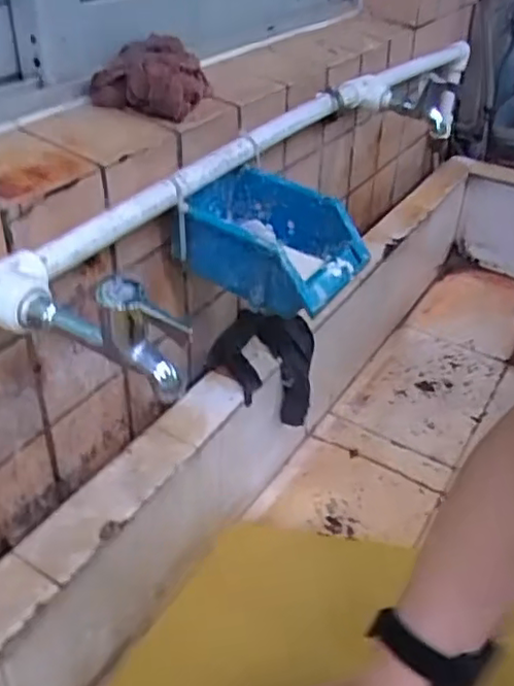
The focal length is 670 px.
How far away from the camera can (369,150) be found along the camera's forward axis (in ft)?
3.457

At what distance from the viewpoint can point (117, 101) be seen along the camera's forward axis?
0.651 meters

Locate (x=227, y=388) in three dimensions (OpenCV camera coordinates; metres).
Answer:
(-0.033, 0.051, 0.751)

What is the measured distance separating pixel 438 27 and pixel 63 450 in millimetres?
1005

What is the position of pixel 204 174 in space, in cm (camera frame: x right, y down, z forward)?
(-5.0, -15.9, 62.8)

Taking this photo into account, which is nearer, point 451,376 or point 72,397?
point 72,397

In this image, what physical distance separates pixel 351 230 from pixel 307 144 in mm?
230

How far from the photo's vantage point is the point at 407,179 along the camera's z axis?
4.091 feet

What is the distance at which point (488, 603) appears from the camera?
45.4cm

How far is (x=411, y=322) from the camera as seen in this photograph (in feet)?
4.026

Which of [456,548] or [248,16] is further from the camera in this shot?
[248,16]

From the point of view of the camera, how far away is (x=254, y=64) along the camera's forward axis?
817 millimetres

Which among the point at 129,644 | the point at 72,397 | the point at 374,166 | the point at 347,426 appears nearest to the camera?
the point at 72,397

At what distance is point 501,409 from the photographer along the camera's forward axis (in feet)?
3.448

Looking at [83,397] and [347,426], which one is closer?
[83,397]

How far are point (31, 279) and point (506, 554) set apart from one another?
36.9cm

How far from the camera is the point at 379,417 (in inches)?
39.88

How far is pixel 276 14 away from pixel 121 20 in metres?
0.298

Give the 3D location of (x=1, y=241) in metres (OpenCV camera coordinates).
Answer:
(-0.185, -0.073, 0.483)

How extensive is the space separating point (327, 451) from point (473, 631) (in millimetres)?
497

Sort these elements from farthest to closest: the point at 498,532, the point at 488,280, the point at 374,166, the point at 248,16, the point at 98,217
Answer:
the point at 488,280 → the point at 374,166 → the point at 248,16 → the point at 98,217 → the point at 498,532

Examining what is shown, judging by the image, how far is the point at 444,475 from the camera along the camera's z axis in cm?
92.5

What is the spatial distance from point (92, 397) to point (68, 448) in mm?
55
